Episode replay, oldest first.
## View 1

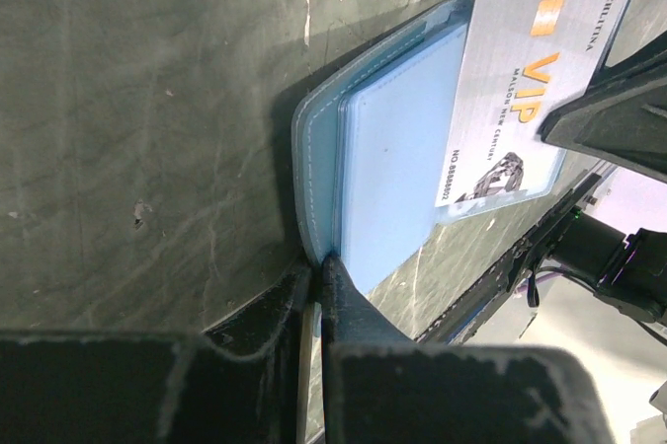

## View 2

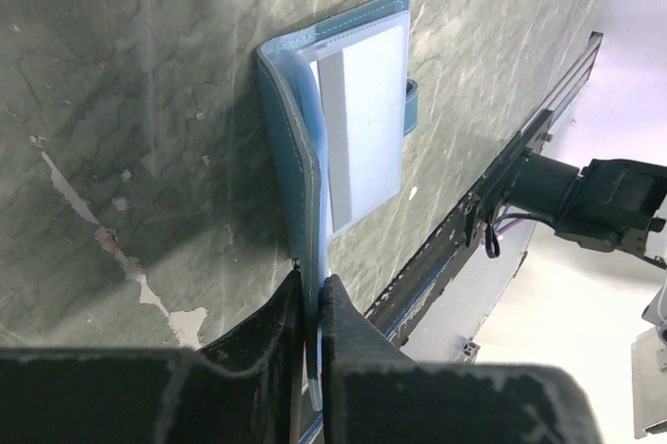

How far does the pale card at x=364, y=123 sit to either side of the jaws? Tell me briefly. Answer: Best guess: 1.9 cm to the right.
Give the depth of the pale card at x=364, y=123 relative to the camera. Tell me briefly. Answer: I'd estimate 18.0 cm.
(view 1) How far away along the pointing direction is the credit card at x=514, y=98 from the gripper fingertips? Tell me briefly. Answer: Around 4.7 cm to go.
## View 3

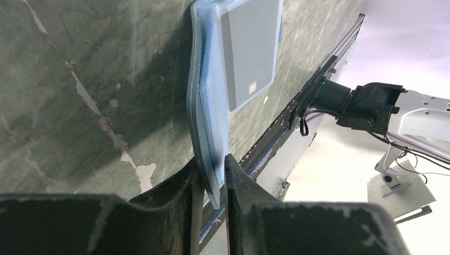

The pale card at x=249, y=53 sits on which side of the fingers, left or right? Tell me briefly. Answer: Right.
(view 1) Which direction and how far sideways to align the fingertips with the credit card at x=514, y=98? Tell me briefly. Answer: 6.9 cm to the right, roughly.
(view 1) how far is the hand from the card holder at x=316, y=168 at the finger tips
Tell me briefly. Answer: My estimate: 4.6 cm.
